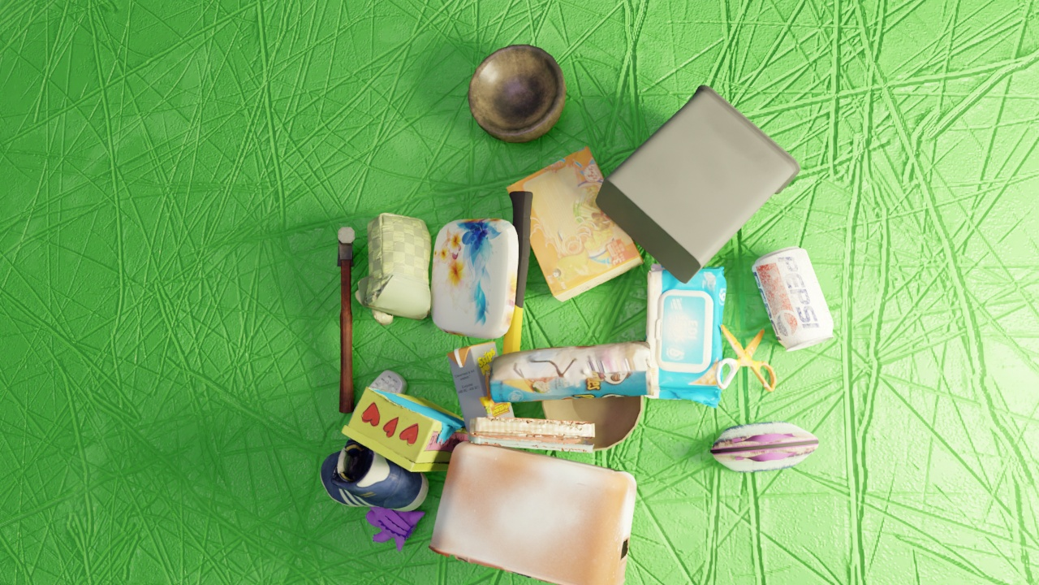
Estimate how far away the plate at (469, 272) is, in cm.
117.1
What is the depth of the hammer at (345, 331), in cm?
123.3
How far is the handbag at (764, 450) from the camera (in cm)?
99.2
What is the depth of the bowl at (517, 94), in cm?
123.3
